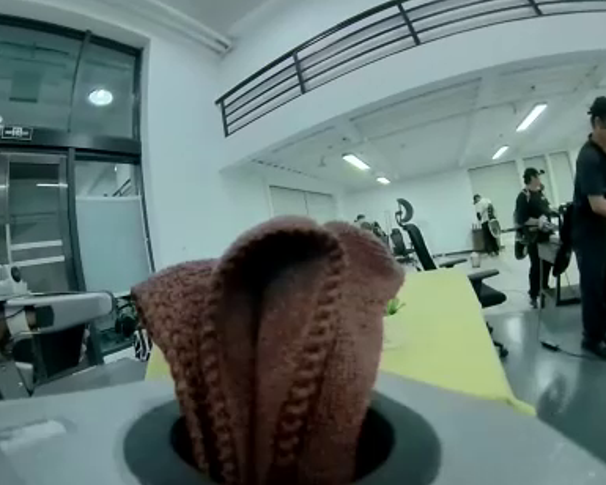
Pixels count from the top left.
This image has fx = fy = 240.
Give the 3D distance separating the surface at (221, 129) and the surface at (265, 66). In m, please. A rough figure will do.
1.26 meters
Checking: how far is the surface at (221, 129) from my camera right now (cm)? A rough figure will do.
364 centimeters
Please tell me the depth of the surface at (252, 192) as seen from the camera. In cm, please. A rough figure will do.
422 centimeters
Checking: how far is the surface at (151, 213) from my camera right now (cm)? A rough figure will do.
267 centimeters
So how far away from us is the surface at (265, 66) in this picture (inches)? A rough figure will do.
119 inches
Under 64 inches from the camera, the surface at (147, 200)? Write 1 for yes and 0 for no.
0
